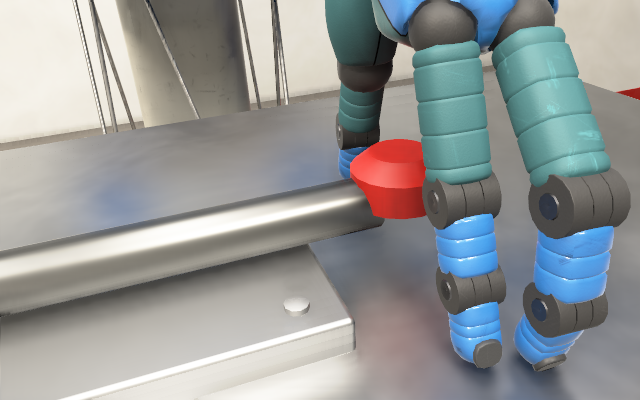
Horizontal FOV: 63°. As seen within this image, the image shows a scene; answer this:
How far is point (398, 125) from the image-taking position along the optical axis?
1.065 ft

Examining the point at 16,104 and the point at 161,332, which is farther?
the point at 16,104

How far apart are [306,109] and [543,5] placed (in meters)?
0.241

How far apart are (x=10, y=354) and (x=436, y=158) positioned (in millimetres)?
133

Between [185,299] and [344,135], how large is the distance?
0.101m

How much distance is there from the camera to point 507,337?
0.161m

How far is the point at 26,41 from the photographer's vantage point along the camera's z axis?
2.471 m

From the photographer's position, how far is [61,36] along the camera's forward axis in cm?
250.9

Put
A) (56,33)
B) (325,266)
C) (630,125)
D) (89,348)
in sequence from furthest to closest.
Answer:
(56,33) > (630,125) > (325,266) > (89,348)

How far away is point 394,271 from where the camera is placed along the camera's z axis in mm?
193

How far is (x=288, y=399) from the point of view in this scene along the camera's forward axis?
14.5 centimetres

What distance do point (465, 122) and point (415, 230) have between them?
0.091 m

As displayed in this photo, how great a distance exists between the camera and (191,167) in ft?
0.940

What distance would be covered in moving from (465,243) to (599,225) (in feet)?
0.104

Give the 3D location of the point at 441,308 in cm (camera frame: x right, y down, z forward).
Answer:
(4.1, 3.6, 17.4)

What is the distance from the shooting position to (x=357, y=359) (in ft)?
0.513

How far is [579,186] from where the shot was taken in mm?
119

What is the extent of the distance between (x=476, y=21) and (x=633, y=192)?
15.0cm

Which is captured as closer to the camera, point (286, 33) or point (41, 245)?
point (41, 245)

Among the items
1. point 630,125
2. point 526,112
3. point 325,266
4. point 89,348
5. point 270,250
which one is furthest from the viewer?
point 630,125

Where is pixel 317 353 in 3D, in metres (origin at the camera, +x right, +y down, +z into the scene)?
(-0.001, 0.046, 0.155)

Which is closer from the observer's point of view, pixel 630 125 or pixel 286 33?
pixel 630 125

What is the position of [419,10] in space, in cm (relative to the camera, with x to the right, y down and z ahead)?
(2.5, -4.8, 13.2)
